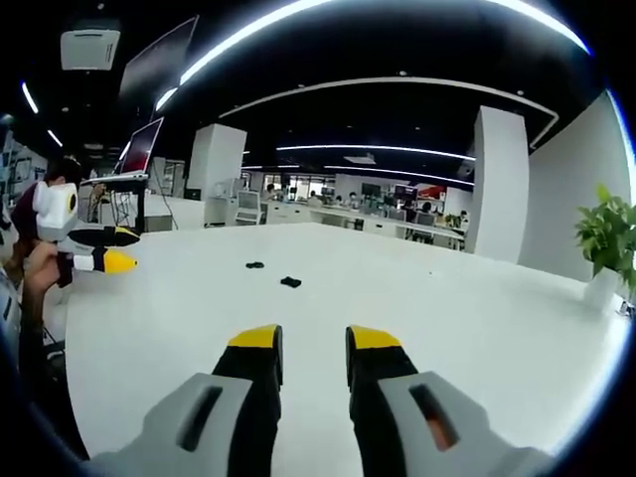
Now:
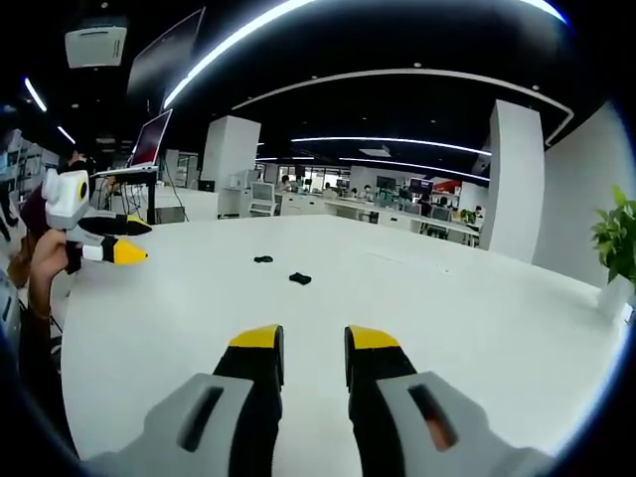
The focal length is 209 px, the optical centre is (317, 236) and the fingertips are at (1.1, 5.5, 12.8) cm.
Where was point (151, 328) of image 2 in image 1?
[148, 332]
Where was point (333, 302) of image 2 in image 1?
[325, 304]
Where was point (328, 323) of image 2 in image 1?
[323, 324]
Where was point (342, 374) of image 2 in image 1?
[343, 374]
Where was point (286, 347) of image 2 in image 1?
[284, 347]
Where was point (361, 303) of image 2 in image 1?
[353, 304]
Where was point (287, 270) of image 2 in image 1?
[278, 275]
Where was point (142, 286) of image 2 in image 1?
[134, 294]
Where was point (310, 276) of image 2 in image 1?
[300, 279]
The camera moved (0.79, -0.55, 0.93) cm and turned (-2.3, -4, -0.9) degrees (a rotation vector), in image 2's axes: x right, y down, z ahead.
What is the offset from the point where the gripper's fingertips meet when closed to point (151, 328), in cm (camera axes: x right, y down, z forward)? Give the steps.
In image 1: (148, 332)
Lens distortion: large, but it has little effect on this depth
With the camera's turn undone = (148, 332) rotated by (2.3, 4, 0.9) degrees = (172, 315)
Disparity in x = 172 - 151 = 21 px
Pixels from centre = 172 - 317 = -145 px
Depth = (focal length · move right - pixels from centre · move ahead) / disparity = (209 · 0.79 - (-145) · 0.93) / 21 = (165.11 - (-134.85)) / 21 = 299.96 / 21 = 14.3 cm
Right of the camera ≈ -16.4 cm
Down from the camera ≈ 9.1 cm
From the fingertips = (right, down, depth) - fingertips = (-16.4, 9.1, 14.3) - (1.1, 5.5, 12.8) = (-17.5, 3.6, 1.5) cm
Between the fingers? no
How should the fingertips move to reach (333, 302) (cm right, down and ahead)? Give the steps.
In image 1: (325, 304)
Lens distortion: small
With the camera's turn undone = (325, 304) rotated by (2.3, 4, 0.9) degrees = (338, 295)
Disparity in y = 295 - 302 = -7 px, too small to triangulate
Depth by eye ≈ 26.3 cm
Right of the camera ≈ 2.1 cm
Down from the camera ≈ 8.7 cm
From the fingertips = (right, down, depth) - fingertips = (2.1, 8.7, 26.3) - (1.1, 5.5, 12.8) = (1.0, 3.2, 13.5) cm
Between the fingers? no
